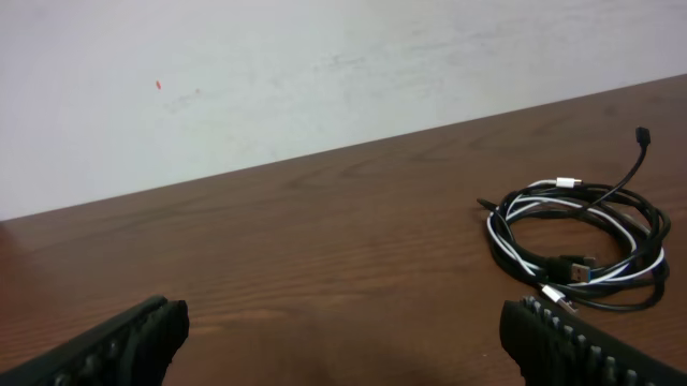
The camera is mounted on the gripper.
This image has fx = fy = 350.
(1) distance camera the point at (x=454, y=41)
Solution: About 56.7cm.
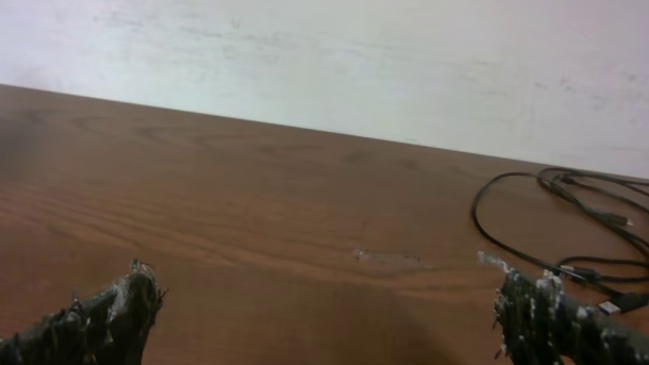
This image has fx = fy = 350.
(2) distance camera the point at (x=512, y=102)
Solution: About 56.8cm.
